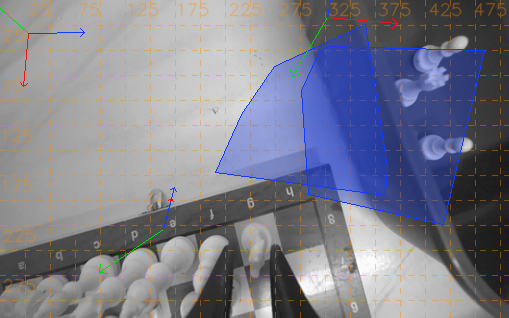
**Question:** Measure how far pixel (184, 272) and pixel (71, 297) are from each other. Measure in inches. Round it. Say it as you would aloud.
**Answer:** two inches

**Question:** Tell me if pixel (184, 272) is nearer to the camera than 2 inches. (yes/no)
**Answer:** no

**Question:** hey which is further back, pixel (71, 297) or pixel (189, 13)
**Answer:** pixel (189, 13)

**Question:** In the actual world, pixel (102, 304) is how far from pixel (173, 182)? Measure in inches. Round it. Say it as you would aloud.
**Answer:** three inches

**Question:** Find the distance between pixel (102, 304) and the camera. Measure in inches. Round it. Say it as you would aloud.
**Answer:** three inches

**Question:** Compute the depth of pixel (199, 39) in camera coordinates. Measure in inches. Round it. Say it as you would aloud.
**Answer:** five inches

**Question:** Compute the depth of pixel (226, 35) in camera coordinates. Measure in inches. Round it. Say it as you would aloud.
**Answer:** five inches

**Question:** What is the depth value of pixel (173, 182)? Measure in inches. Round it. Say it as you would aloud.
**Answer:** five inches

